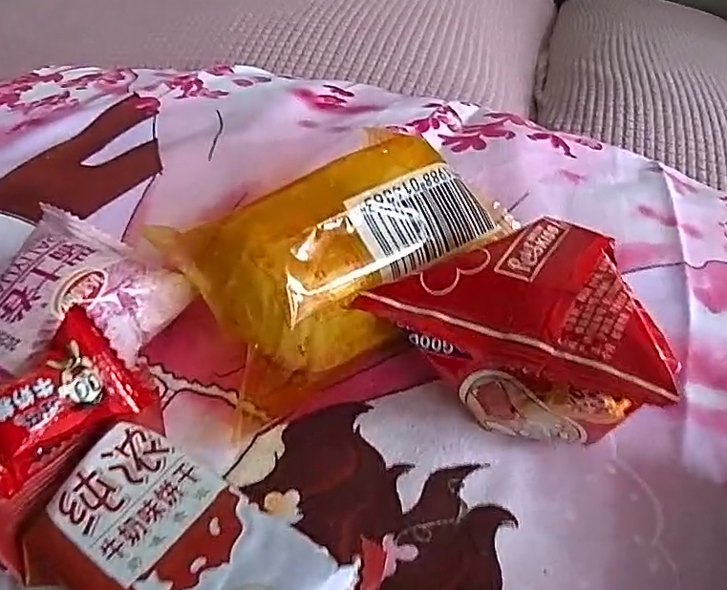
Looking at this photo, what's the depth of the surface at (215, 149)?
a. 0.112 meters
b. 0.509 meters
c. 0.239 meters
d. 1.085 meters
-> c. 0.239 meters
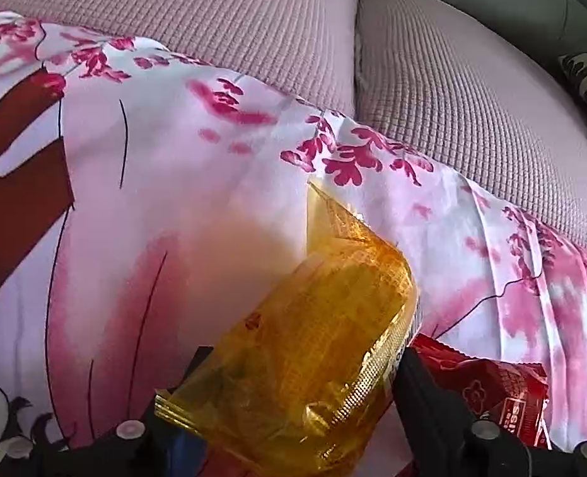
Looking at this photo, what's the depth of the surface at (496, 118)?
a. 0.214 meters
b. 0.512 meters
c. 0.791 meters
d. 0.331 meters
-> d. 0.331 meters
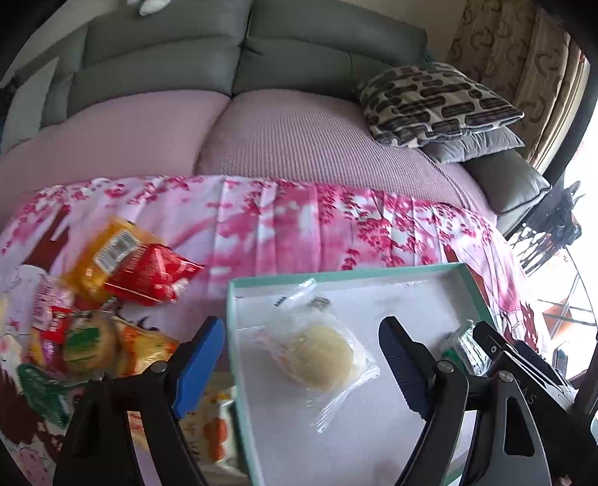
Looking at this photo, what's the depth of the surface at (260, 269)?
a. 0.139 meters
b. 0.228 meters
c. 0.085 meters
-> b. 0.228 meters
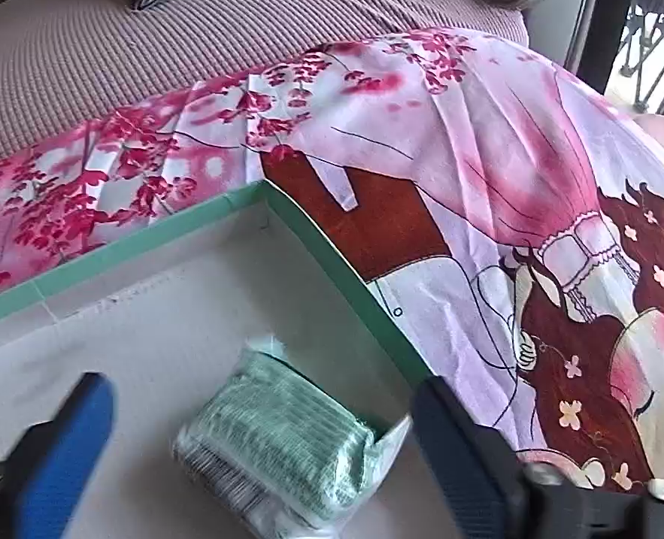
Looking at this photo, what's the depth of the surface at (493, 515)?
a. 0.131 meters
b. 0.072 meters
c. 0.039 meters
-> b. 0.072 meters
